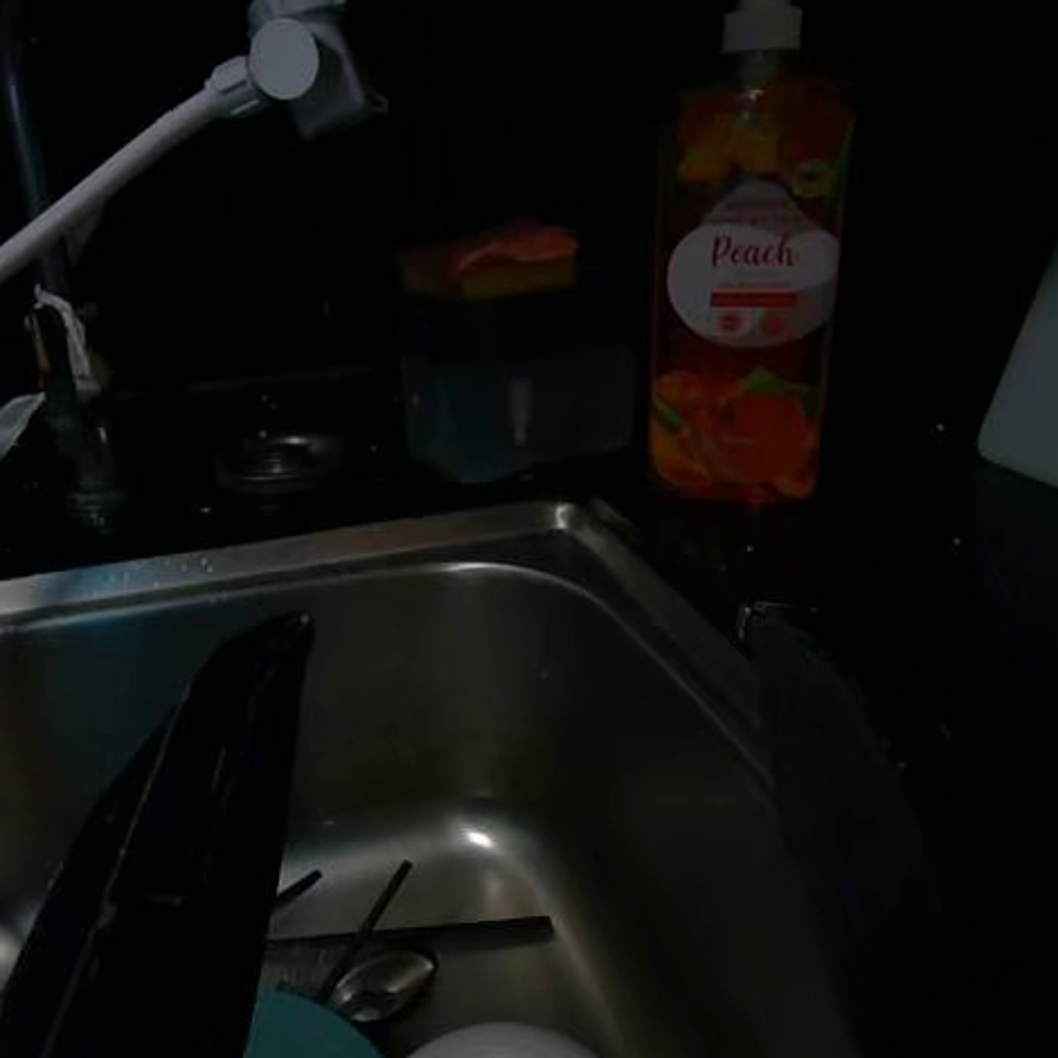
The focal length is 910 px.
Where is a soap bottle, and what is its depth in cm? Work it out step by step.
Location: (752, 178)
Opposite edges: (658, 230), (838, 248)
Span in the image = sqrt((838 - 658)^2 + (248 - 230)^2) = 181 px
Physical span: about 8.3 cm
Distance = focal length * physical span / span in the image = 910 * 8.3 / 181 = 41.7 cm
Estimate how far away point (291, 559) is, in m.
0.502
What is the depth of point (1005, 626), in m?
0.359
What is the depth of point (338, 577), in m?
0.499
